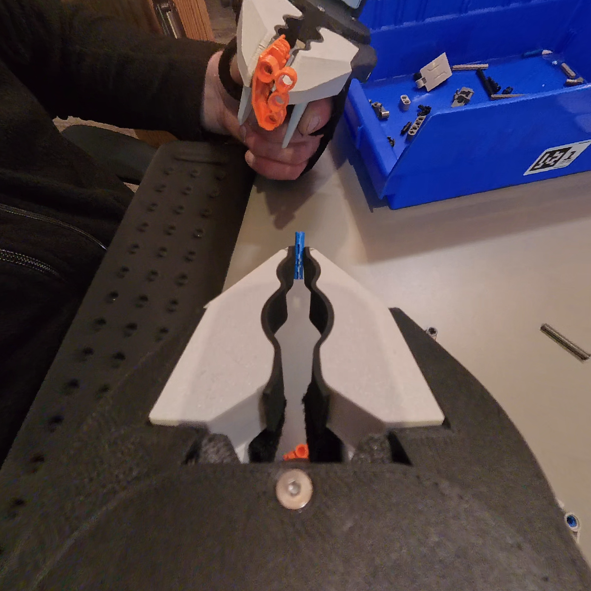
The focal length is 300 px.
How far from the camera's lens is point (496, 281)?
0.775ft

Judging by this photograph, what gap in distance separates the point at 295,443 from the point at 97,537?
0.553 ft

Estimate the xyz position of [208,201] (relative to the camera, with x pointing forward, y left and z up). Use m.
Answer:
(0.263, 0.076, 0.085)

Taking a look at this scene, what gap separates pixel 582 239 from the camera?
245mm

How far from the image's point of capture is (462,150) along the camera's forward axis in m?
0.21

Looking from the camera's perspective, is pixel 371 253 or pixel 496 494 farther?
pixel 371 253

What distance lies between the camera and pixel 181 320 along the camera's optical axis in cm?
21.9

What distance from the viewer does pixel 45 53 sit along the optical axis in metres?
0.27

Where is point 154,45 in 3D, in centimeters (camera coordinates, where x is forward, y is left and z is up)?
(27.9, 13.5, 24.3)

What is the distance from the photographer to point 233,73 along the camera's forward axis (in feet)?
0.59

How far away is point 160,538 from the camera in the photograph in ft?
0.15

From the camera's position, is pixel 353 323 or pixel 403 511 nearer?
pixel 403 511

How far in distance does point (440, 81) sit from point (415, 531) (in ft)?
1.35

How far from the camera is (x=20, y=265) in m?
0.19

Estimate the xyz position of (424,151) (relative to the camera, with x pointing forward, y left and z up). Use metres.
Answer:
(0.199, -0.088, 0.099)

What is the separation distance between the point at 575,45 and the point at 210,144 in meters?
0.42

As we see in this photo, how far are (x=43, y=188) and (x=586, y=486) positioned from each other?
40.3 cm

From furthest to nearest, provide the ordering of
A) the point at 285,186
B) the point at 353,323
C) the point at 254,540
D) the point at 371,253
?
the point at 285,186
the point at 371,253
the point at 353,323
the point at 254,540

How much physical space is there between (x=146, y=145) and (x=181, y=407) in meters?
0.55

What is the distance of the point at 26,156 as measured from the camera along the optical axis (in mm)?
226

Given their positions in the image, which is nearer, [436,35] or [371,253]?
[371,253]

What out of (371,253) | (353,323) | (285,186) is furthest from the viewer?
(285,186)

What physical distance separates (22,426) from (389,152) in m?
0.31
